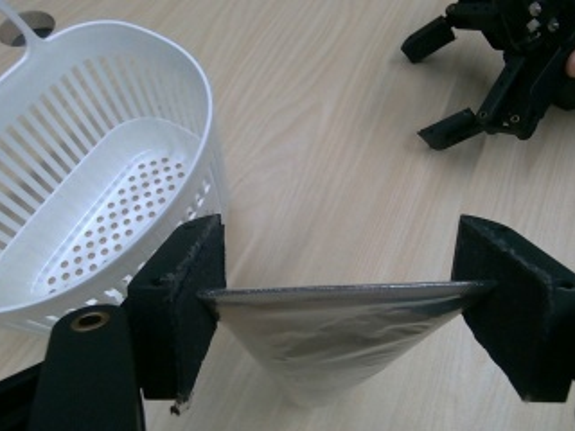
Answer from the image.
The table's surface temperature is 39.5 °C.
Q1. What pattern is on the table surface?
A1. The table has a light wood-grain pattern.

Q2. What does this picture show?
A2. Black gripper fingers hold a shiny, silvery, sheet-like item above a light wood table, with a white plastic basket on the left and another black gripper at the upper right.

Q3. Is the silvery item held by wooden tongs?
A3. No, it is held between black gripper fingers.

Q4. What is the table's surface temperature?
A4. 39.5 °C

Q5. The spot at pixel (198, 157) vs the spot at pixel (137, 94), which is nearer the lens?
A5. The spot at pixel (198, 157)

